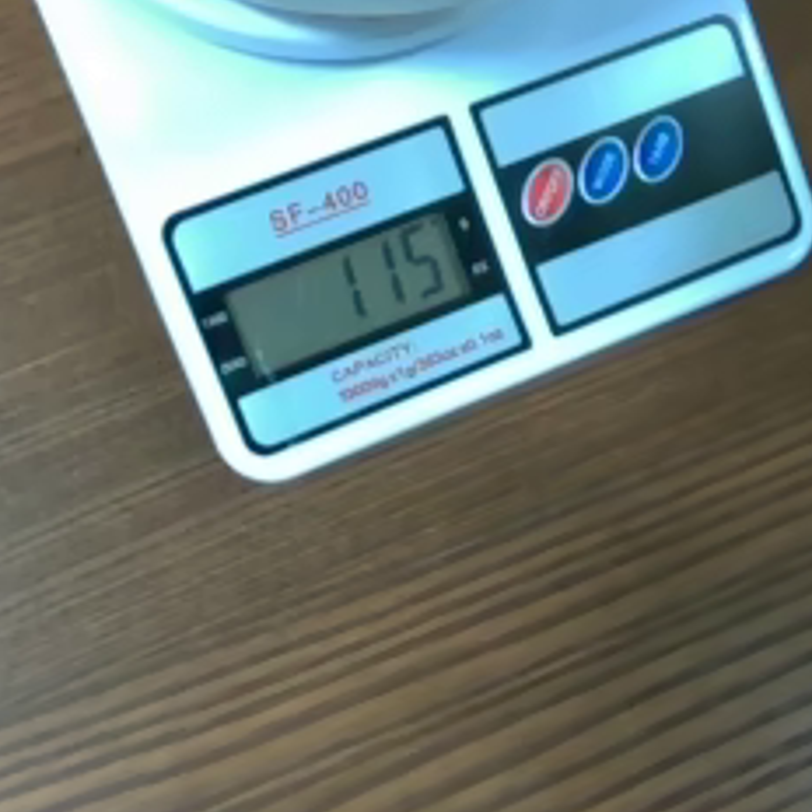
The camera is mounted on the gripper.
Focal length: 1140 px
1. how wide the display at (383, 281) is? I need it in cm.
2.0 centimetres wide.
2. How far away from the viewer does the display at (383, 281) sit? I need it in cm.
About 25.1 centimetres from the camera.
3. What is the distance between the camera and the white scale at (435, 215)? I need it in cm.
Roughly 25.3 centimetres from the viewpoint.
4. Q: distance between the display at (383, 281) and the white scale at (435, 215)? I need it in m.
roughly 0.019 metres
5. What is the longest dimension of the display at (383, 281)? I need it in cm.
I make the display at (383, 281) about 5.0 centimetres.
